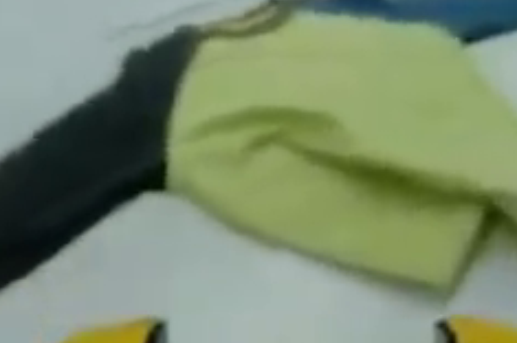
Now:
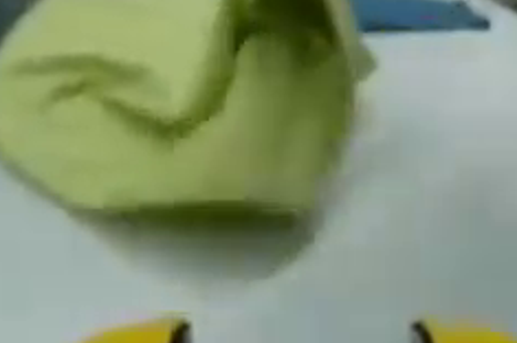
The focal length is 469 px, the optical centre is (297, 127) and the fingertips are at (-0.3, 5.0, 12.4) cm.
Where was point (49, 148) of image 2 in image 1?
[266, 202]
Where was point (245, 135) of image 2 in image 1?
[440, 167]
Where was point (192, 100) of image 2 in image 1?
[376, 136]
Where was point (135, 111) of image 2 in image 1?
[329, 155]
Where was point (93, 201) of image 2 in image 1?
[326, 247]
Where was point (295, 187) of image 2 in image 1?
[481, 204]
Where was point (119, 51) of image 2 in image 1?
[293, 98]
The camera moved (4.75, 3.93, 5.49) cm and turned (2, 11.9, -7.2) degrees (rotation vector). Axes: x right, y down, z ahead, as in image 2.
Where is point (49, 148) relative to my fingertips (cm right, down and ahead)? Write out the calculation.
In image 1: (266, 202)
Lens distortion: too large to triangulate
Estimated depth ≈ 23.0 cm
Right of the camera ≈ -13.5 cm
Down from the camera ≈ 1.1 cm
Offset = (right, down, depth) - fingertips = (-13.5, 1.1, 23.0) - (-0.3, 5.0, 12.4) = (-13.2, -3.9, 10.6) cm
Is that point where the fingertips would close? no
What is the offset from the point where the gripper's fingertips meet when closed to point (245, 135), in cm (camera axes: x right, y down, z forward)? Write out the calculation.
In image 1: (440, 167)
Lens distortion: small
Corrected for the turn = (440, 167) rotated by (-2, -11.9, 7.2) degrees = (332, 193)
Parallax in x = 332 - 245 = 87 px
Pixels from centre = 332 - 297 = 35 px
Depth = (focal length · move right - pixels from centre · move ahead) / parallax = (469 · 4.75 - 35 · 5.49) / 87 = (2227.75 - 192.15) / 87 = 2035.6 / 87 = 23.4 cm
Right of the camera = (x - centre x) · depth / focal length = (245 - 297) · 23.4 / 469 = -2.6 cm
Down from the camera = (y - centre y) · depth / focal length = (135 - 127) · 23.4 / 469 = 0.4 cm
Offset = (right, down, depth) - fingertips = (-2.6, 0.4, 23.4) - (-0.3, 5.0, 12.4) = (-2.3, -4.6, 11.0) cm
Is that point where the fingertips would close? no
